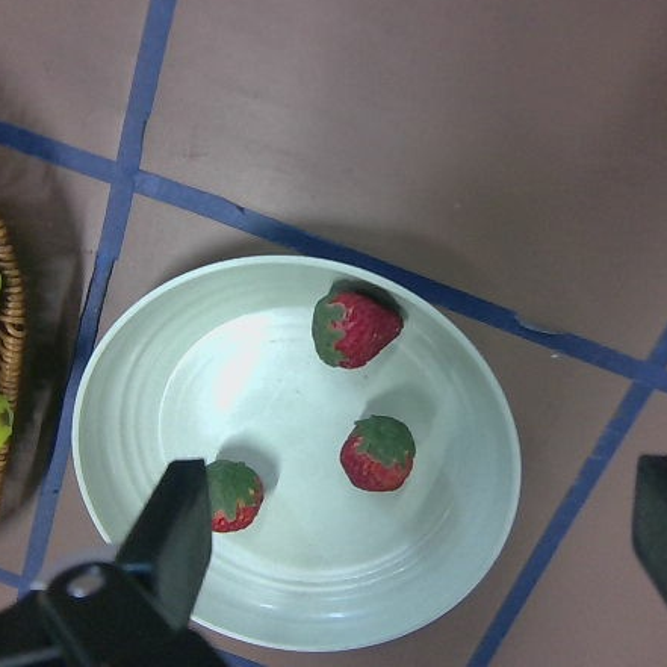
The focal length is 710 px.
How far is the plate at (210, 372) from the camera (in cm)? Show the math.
Physical size ≈ 19.4 cm
Opposite edges: (136, 303), (462, 597)
Size in pixels = √((462 - 136)² + (597 - 303)²) = 439 px
Distance from the camera = focal length · physical size / size in pixels = 710 · 19.4 / 439 = 31.4 cm
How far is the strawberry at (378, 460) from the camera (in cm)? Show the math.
Physical size ≈ 3.1 cm
Opposite edges: (378, 416), (378, 490)
Size in pixels = 490 - 416 = 74 px
Distance from the camera = focal length · physical size / size in pixels = 710 · 3.1 / 74 = 29.7 cm
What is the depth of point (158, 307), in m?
0.289
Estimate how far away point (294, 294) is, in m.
0.290
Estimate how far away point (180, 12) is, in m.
0.271
